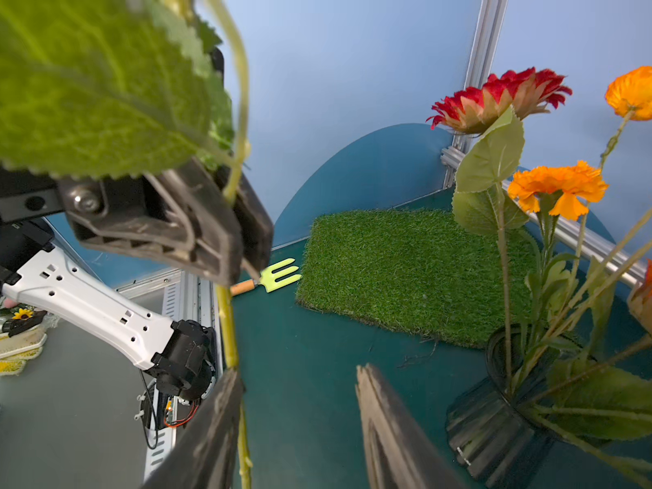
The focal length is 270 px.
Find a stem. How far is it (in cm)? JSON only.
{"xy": [500, 190], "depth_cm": 26.0}
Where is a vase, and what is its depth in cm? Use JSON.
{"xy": [500, 445], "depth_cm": 31.5}
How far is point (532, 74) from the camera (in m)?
0.219
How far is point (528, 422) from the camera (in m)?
0.273
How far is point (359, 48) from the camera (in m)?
0.580
